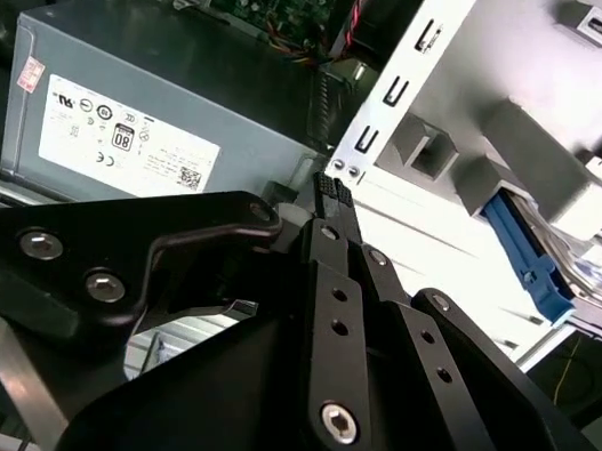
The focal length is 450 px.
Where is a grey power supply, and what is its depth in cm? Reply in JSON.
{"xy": [149, 134], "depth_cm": 20.4}
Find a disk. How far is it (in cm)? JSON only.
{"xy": [537, 270], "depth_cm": 26.9}
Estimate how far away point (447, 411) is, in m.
0.075
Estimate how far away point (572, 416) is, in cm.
176.1
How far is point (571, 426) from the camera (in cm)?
9.0
